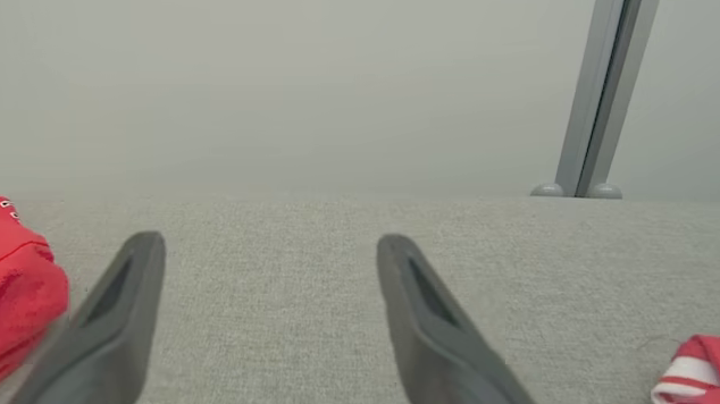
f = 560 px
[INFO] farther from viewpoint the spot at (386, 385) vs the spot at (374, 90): the spot at (374, 90)
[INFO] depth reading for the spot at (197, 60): 66.6 cm
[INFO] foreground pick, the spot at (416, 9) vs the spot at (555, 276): the spot at (555, 276)
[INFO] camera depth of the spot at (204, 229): 36.5 cm
